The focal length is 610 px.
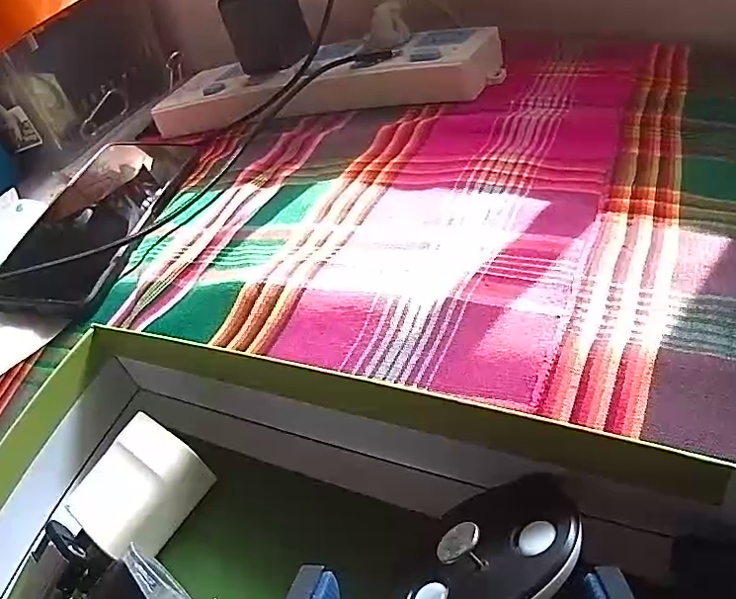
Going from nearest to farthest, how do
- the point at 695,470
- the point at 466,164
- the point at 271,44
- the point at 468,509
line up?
the point at 695,470, the point at 468,509, the point at 466,164, the point at 271,44

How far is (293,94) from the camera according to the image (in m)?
0.383

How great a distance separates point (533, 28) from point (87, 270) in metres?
0.343

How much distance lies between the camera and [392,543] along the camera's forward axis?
0.146 m

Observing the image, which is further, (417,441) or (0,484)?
(0,484)

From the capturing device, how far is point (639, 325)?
7.07 inches

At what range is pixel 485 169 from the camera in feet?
0.894

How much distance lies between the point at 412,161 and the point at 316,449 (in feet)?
0.578

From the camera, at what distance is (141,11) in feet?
1.804

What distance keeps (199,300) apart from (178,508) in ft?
0.366

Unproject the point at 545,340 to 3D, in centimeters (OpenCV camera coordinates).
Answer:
(5.6, 1.2, 18.5)

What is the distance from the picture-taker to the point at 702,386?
155 mm

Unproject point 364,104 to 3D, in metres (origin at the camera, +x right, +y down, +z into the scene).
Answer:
(-0.005, -0.123, 0.368)

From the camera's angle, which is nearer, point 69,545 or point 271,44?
point 69,545

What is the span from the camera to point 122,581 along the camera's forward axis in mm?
135

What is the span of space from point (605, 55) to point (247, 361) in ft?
1.059

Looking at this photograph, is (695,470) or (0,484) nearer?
(695,470)

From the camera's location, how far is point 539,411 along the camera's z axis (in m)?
0.165

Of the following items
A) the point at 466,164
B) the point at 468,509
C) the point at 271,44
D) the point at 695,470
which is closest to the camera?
the point at 695,470

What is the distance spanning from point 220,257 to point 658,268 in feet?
0.623

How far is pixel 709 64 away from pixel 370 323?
0.291 m

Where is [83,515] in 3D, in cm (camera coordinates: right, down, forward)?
(-8.7, 5.9, 15.8)

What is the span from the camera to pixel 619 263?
204 mm
